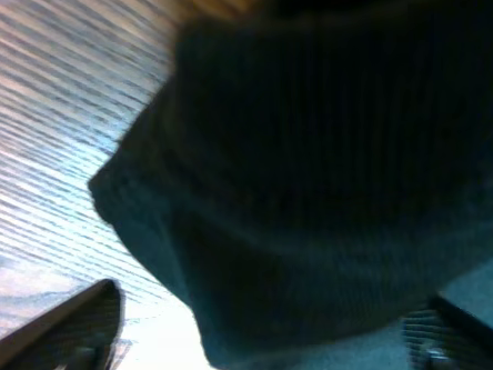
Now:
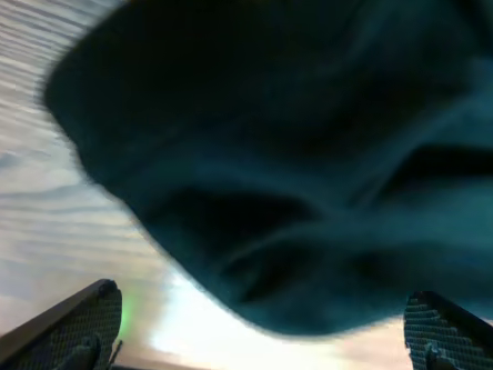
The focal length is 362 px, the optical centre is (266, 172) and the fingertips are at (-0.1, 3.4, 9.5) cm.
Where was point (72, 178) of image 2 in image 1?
[63, 284]
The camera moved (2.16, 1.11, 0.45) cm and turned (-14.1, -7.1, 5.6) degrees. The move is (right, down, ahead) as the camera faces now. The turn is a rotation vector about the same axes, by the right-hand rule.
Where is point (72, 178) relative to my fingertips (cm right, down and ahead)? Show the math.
In image 1: (63, 284)
Lens distortion: small
Without the rotation = (63, 284) rotated by (14.1, 7.1, -5.6) degrees = (133, 203)
Disparity in x = 133 - 72 = 61 px
Pixels from centre = 133 - 266 = -133 px
Depth = (focal length · move right - pixels from centre · move ahead) / disparity = (362 · 2.16 - (-133) · 0.45) / 61 = (781.92 - (-59.85)) / 61 = 841.77 / 61 = 13.8 cm
Right of the camera = (x - centre x) · depth / focal length = (72 - 266) · 13.8 / 362 = -7.4 cm
Down from the camera = (y - centre y) · depth / focal length = (178 - 172) · 13.8 / 362 = 0.2 cm
Offset = (right, down, depth) - fingertips = (-7.4, 0.2, 13.8) - (-0.1, 3.4, 9.5) = (-7.3, -3.2, 4.3) cm
If I closed now, would that point be between the fingertips? no
